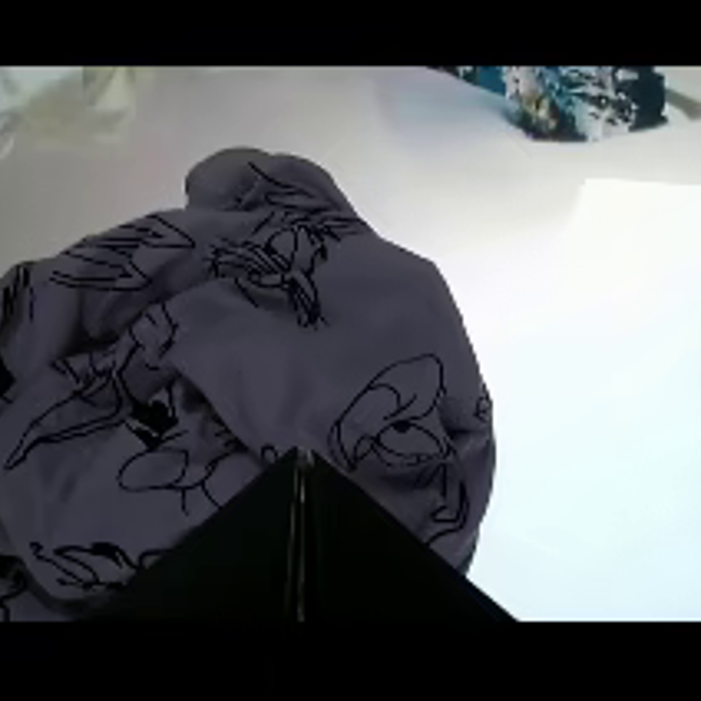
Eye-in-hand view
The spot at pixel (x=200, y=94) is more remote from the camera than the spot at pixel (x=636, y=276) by 5 inches.
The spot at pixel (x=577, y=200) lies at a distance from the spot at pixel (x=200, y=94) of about 11 inches.
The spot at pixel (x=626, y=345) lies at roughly 16 inches from the camera.
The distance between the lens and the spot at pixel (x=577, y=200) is 18 inches.
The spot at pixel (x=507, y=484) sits 16 inches from the camera.
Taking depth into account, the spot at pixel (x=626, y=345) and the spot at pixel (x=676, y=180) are 4 inches apart.
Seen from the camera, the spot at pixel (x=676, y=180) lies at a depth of 17 inches.
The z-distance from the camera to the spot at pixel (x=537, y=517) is 16 inches.
